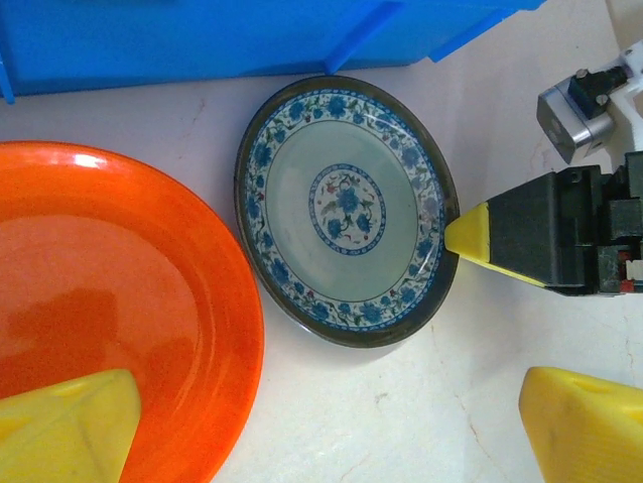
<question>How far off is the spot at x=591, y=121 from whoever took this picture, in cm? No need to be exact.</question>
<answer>22 cm</answer>
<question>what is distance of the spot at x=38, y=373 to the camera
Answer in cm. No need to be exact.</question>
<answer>14 cm</answer>
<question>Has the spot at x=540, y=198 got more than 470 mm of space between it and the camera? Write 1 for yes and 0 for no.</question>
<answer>0</answer>
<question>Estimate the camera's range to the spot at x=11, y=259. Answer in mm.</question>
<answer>143 mm</answer>
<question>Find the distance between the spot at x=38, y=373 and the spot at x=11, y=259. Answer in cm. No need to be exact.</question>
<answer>4 cm</answer>
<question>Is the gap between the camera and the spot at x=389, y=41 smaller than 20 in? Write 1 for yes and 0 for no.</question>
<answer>1</answer>
